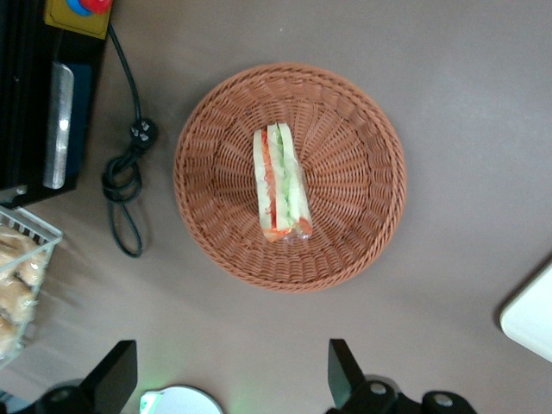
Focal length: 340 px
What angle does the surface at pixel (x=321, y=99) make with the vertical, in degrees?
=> 32°
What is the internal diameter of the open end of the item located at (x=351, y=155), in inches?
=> 10.7 inches
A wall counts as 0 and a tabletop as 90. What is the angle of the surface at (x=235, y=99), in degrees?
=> 30°
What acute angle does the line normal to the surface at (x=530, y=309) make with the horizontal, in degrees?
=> 88°
